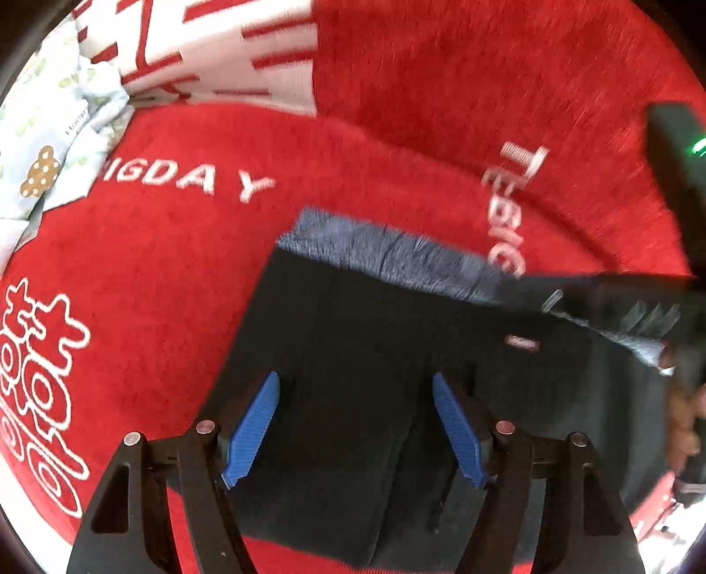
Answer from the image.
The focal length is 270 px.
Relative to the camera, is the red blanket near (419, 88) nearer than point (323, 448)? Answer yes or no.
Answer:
No.
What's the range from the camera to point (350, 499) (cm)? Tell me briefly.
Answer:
Point (350, 499) lies at roughly 10.2 cm from the camera.
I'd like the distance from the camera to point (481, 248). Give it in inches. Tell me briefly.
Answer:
The depth of point (481, 248) is 6.7 in.
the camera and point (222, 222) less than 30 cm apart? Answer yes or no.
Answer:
Yes.
